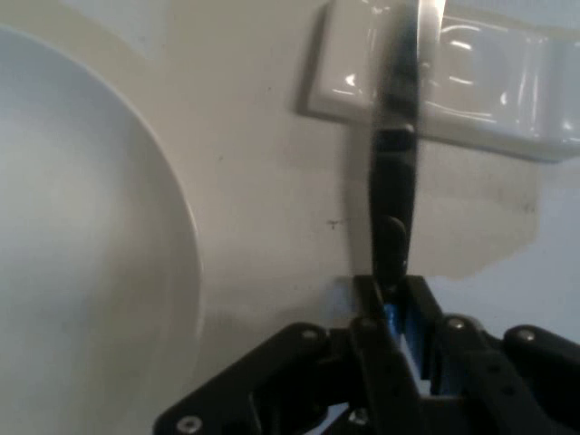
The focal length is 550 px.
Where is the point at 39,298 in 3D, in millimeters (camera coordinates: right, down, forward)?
(-92, 30, 203)

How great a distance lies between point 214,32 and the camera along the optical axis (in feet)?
0.704

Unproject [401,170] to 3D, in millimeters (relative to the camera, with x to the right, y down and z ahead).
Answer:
(33, -14, 166)

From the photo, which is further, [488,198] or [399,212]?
[488,198]

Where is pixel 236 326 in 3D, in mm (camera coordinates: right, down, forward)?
(-21, 43, 212)

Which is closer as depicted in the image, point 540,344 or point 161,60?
point 540,344

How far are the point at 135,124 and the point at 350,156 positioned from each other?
8.2 cm

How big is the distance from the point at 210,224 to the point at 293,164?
4.0 cm

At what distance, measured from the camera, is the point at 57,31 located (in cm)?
21.2

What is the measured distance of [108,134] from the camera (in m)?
0.199

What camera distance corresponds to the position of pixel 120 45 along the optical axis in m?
0.213

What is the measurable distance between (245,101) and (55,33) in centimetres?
7.6

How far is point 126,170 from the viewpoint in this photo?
201 mm

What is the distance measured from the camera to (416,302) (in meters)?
0.156

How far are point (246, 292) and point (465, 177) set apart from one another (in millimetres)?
98

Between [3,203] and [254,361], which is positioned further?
[3,203]

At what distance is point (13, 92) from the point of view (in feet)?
0.661

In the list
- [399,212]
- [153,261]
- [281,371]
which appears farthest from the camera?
[153,261]

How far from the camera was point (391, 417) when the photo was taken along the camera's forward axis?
0.096 m

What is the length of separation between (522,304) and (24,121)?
20.3 centimetres

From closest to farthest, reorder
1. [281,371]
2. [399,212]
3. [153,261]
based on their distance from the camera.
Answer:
[281,371]
[399,212]
[153,261]

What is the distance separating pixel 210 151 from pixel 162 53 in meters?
0.042

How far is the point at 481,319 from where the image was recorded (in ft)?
0.713
